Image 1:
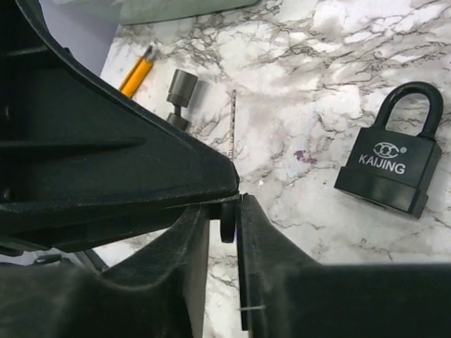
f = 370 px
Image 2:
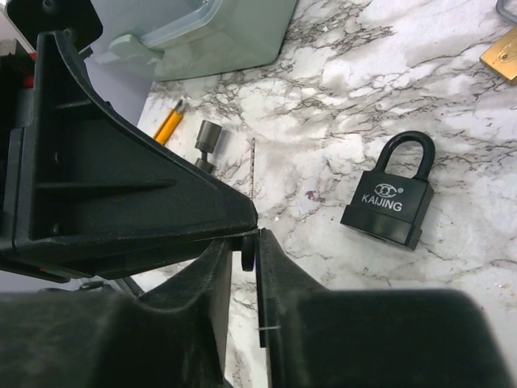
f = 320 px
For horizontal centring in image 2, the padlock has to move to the left.
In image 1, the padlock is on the right.
